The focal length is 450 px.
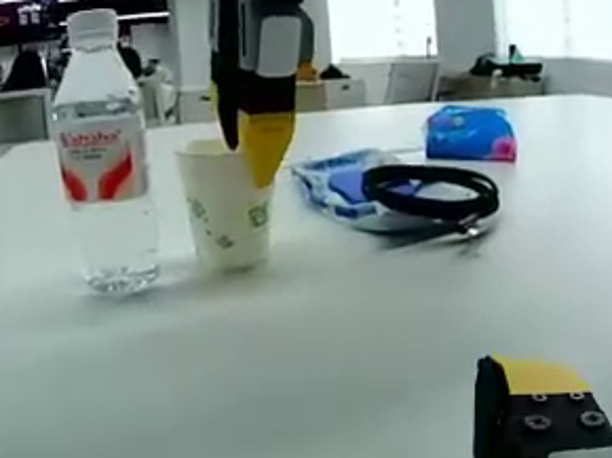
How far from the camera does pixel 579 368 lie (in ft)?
0.59

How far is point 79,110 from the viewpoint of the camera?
22.0 cm

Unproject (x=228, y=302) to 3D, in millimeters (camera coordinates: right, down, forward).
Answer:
(-45, 45, 264)

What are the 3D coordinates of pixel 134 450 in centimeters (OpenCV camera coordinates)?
(-6.2, 8.9, 15.1)

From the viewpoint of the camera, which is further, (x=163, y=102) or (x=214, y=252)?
(x=163, y=102)

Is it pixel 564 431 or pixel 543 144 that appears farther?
pixel 543 144

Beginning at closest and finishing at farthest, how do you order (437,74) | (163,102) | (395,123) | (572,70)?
1. (395,123)
2. (572,70)
3. (437,74)
4. (163,102)

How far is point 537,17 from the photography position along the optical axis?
7.994 feet

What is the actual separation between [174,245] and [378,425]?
0.23m

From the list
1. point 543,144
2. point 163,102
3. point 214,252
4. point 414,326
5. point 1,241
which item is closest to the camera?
point 414,326

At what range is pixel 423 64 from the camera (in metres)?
2.71

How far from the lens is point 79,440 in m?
0.15

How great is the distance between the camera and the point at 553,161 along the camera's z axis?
0.56 meters

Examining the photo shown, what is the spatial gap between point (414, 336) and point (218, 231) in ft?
0.46

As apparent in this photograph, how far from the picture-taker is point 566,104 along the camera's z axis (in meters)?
1.23

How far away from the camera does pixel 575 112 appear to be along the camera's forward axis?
104.6cm

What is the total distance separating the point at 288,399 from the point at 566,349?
14.2cm

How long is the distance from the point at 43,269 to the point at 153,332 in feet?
0.43

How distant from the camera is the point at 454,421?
16.6 cm

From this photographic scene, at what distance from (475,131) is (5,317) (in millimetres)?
589

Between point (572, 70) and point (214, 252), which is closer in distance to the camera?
point (214, 252)

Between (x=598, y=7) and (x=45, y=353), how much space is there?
289.0cm

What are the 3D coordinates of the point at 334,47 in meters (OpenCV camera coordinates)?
(0.367, -2.047, 4.827)
